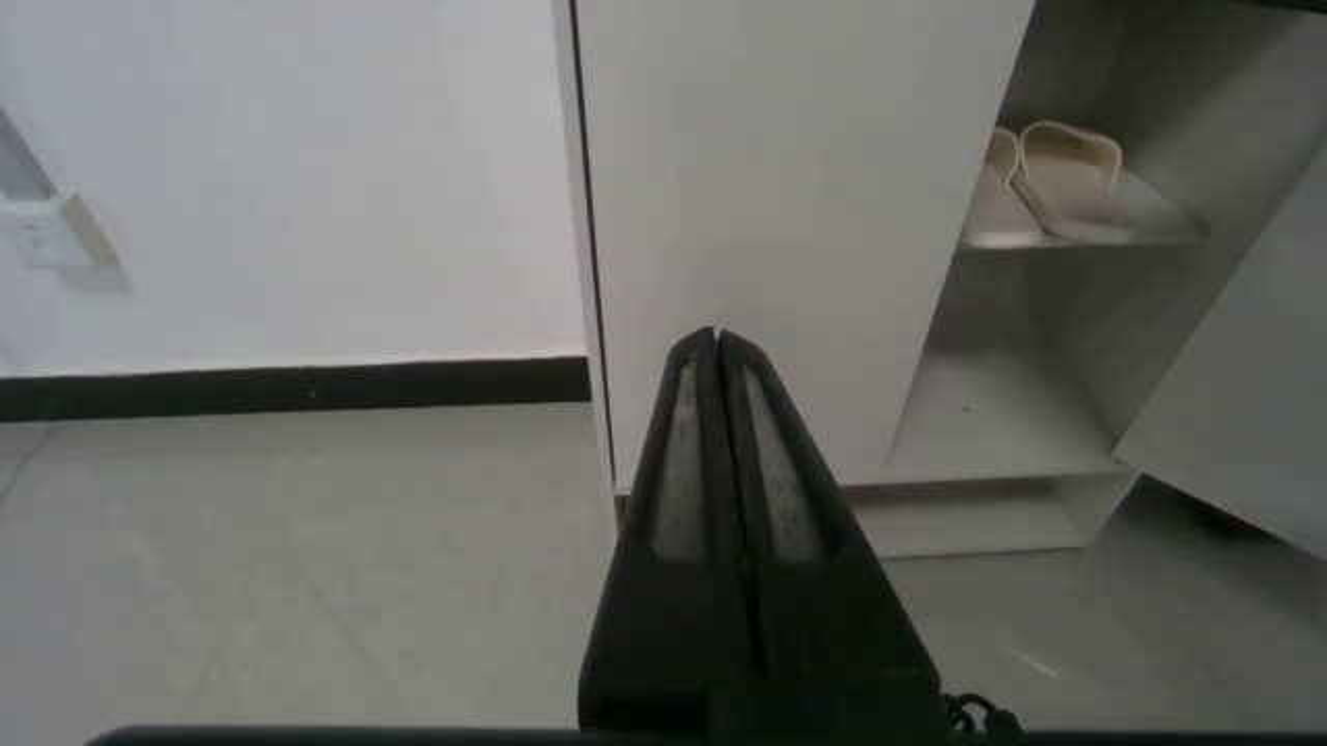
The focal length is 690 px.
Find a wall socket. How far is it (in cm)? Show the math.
Pixel: (48, 226)
Edges: (51, 197), (61, 269)
Size in pixels = sqrt((61 - 51)^2 + (269 - 197)^2) = 73 px
Physical size ≈ 7.7 cm
Depth = focal length * physical size / size in pixels = 690 * 7.7 / 73 = 72.8 cm
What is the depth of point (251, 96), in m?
0.64
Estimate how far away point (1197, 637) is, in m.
0.66
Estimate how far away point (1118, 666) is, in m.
0.64
